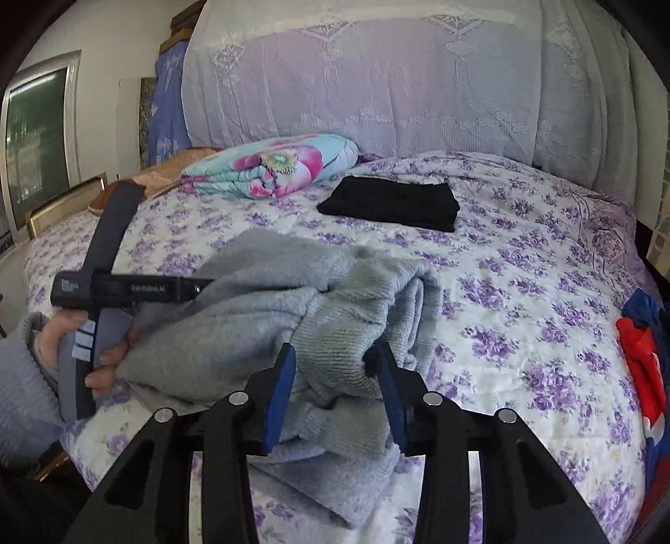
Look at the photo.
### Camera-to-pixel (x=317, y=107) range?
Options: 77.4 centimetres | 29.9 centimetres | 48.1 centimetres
77.4 centimetres

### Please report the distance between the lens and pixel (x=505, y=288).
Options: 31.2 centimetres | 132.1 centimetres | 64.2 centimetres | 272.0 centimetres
31.2 centimetres

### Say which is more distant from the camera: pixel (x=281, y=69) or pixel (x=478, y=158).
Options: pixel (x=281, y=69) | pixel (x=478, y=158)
pixel (x=281, y=69)

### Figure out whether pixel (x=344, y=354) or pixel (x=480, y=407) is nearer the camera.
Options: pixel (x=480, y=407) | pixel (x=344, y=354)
pixel (x=344, y=354)

